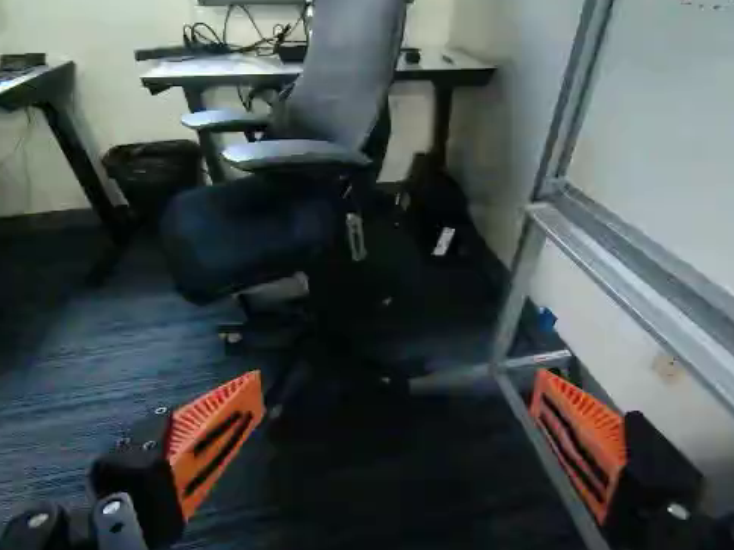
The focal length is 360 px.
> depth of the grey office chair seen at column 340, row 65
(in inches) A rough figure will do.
About 32 in from the camera.
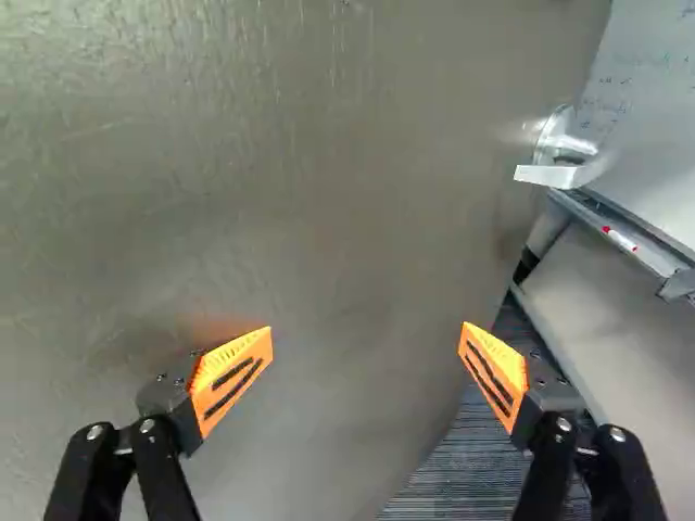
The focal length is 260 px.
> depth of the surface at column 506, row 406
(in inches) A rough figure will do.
About 5 in from the camera.
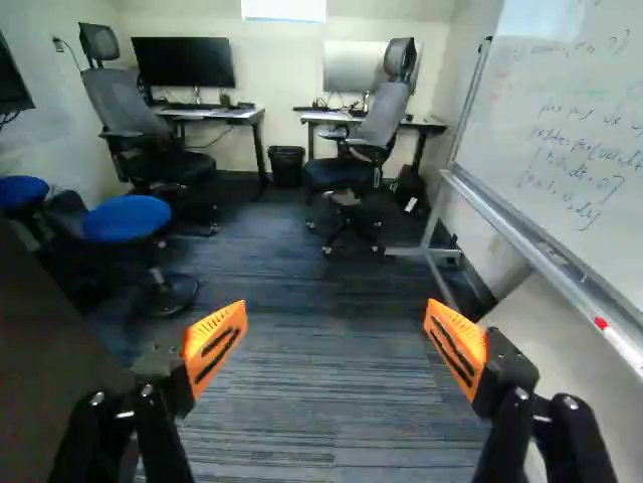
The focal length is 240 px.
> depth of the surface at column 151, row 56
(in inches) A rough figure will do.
About 77 in from the camera.
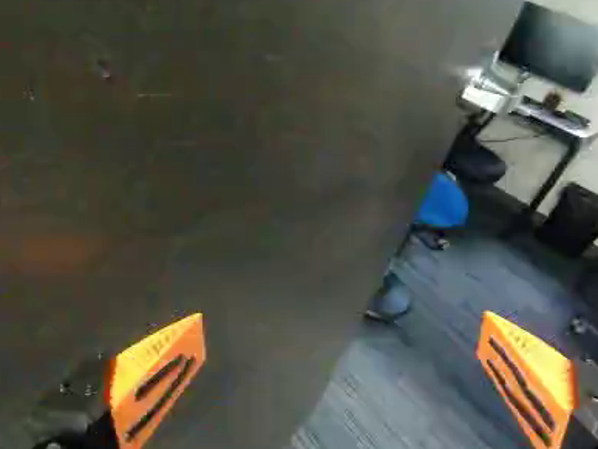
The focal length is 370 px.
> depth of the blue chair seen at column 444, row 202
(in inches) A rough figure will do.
About 47 in from the camera.
